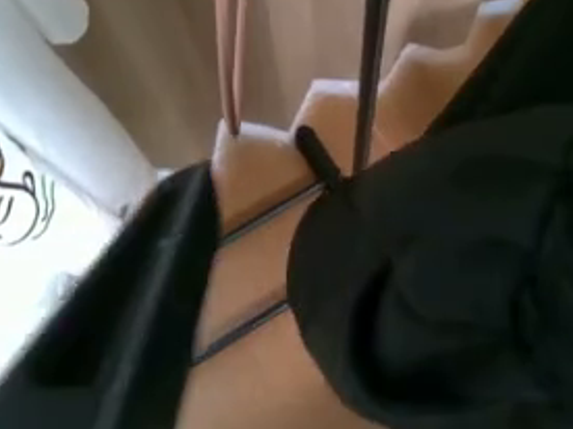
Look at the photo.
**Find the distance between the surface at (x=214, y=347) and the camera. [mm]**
Its depth is about 1213 mm.

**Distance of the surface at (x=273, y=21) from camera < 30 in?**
No.

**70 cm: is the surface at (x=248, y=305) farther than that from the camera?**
Yes.

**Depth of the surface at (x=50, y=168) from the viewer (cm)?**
That's 65.4 cm.

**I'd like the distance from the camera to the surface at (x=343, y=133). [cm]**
About 134.5 cm from the camera.

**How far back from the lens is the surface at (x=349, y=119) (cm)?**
The surface at (x=349, y=119) sits about 135.6 cm away.

